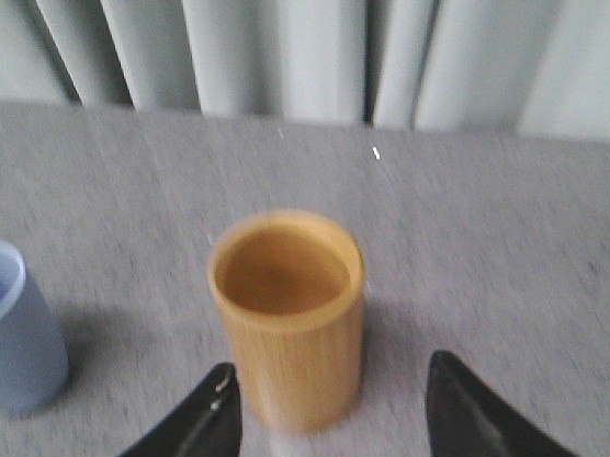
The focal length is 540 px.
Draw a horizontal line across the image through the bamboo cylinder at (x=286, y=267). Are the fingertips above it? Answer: No
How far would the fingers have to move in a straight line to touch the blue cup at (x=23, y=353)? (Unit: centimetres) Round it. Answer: 27 centimetres
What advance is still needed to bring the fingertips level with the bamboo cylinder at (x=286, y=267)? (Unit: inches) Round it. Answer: 8 inches
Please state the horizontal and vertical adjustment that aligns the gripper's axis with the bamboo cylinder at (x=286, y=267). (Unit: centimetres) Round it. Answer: Left: 3 centimetres, down: 5 centimetres
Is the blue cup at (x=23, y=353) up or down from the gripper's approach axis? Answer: Down
